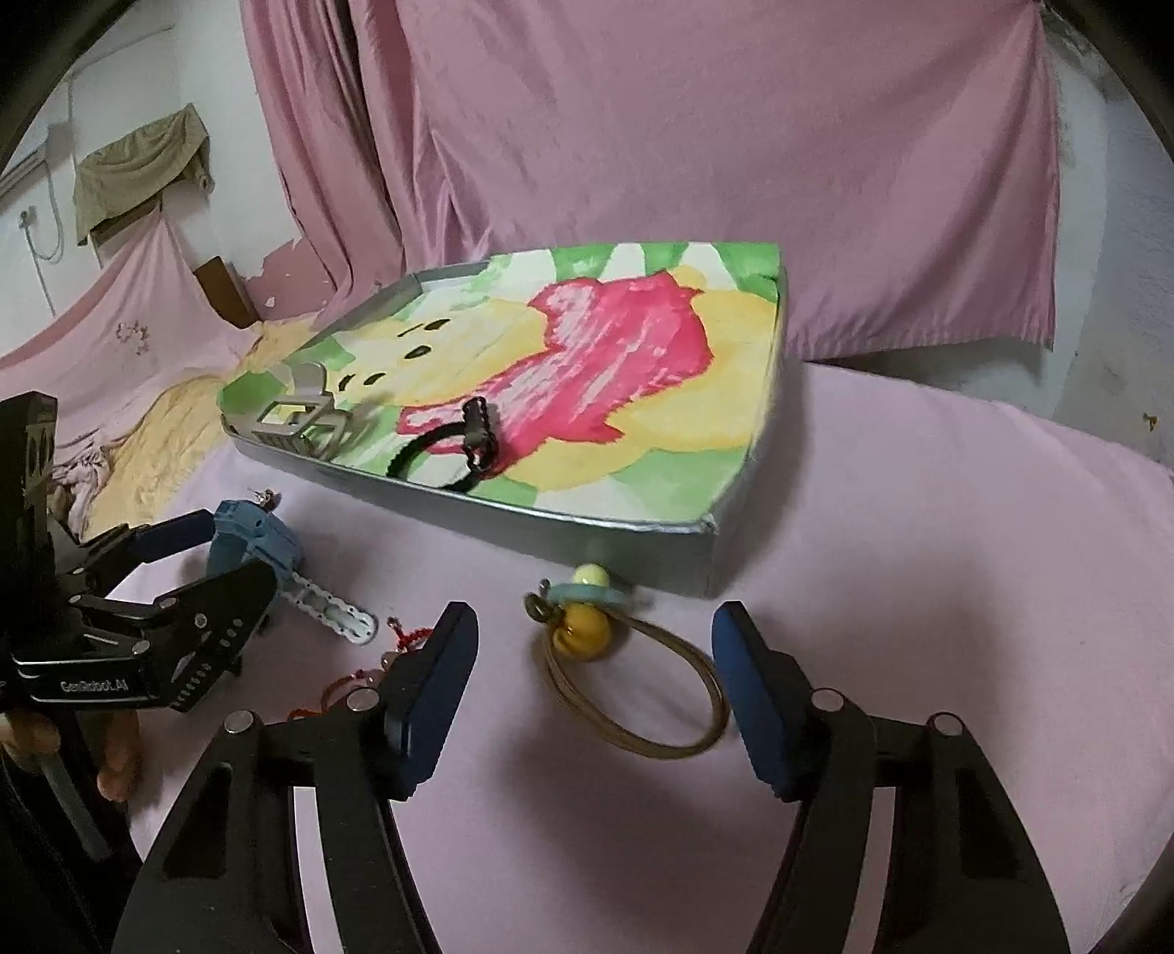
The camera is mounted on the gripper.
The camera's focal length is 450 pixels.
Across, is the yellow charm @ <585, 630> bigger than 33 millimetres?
no

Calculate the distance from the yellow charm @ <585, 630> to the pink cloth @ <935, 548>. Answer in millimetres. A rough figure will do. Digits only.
136

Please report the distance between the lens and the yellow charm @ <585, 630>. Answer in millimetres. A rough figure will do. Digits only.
128

